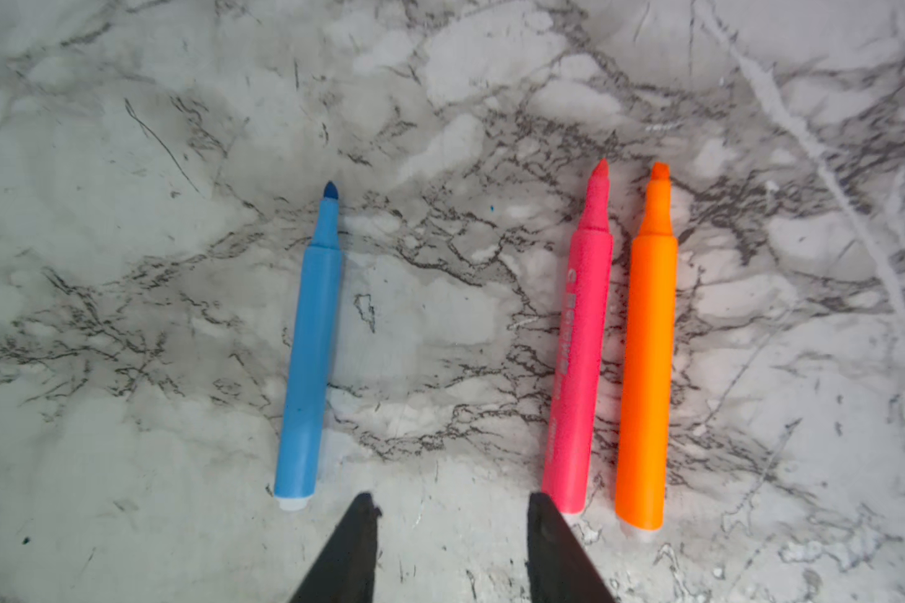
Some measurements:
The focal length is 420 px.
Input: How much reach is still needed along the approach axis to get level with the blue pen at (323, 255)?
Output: The blue pen at (323, 255) is 9.5 centimeters ahead.
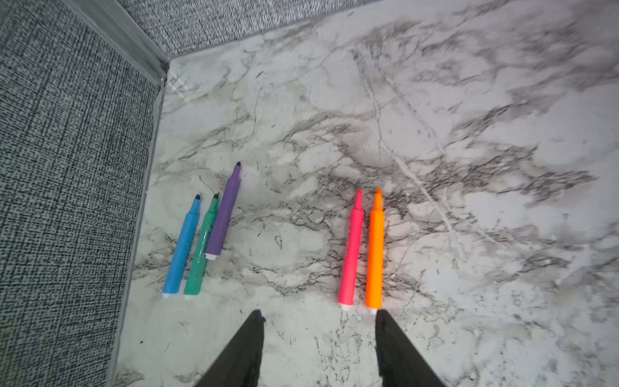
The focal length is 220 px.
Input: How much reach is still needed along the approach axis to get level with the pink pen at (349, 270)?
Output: The pink pen at (349, 270) is 10.7 centimeters ahead.
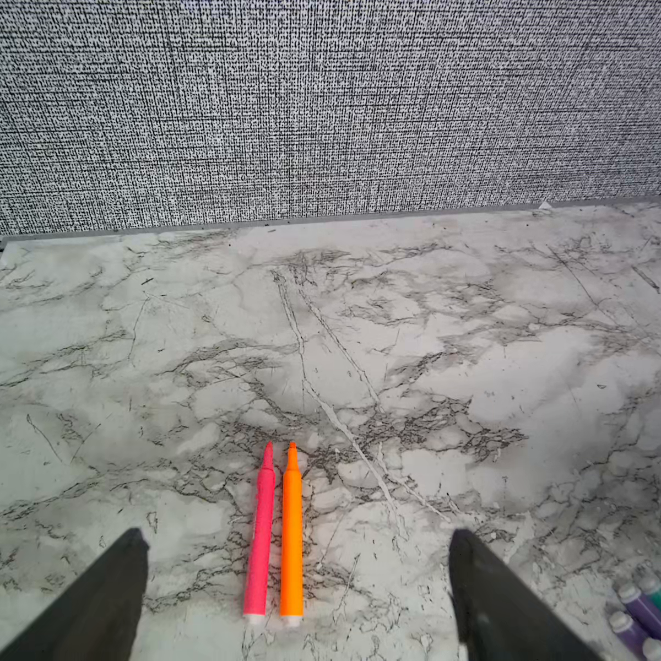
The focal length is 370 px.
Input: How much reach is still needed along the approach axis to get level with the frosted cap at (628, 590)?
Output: The frosted cap at (628, 590) is 10.4 centimeters ahead.
